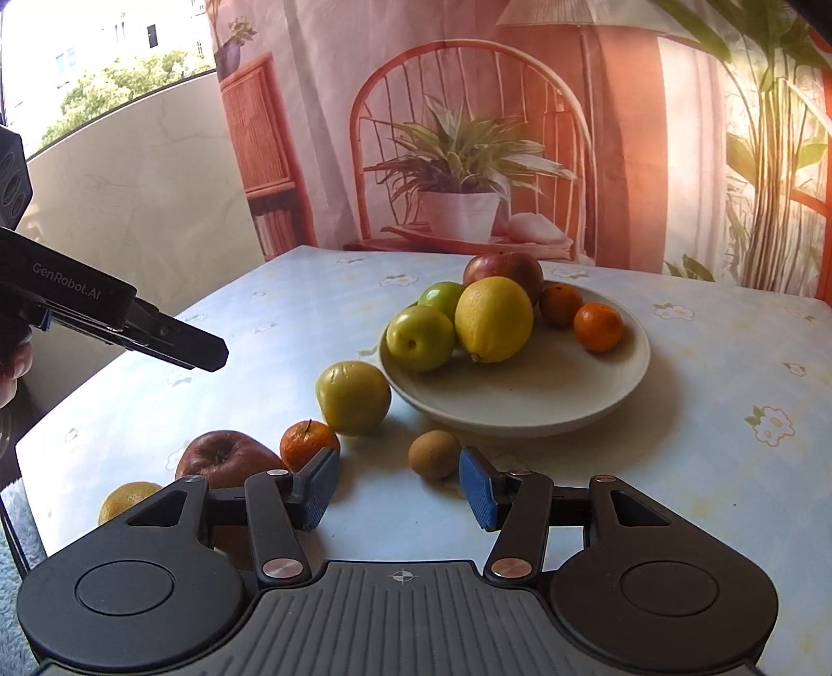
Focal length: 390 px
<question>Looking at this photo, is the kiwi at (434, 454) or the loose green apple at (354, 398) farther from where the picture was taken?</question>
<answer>The loose green apple is the farther one.</answer>
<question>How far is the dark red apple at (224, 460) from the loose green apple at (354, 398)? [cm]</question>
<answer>roughly 8.8 cm</answer>
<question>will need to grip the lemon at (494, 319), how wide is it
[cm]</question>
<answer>Around 5.8 cm across.</answer>
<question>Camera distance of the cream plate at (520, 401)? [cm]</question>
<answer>Close to 24.3 cm.</answer>
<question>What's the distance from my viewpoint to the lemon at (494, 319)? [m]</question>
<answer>That's 0.253 m.</answer>
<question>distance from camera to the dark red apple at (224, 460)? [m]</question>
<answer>Depth: 0.170 m.</answer>
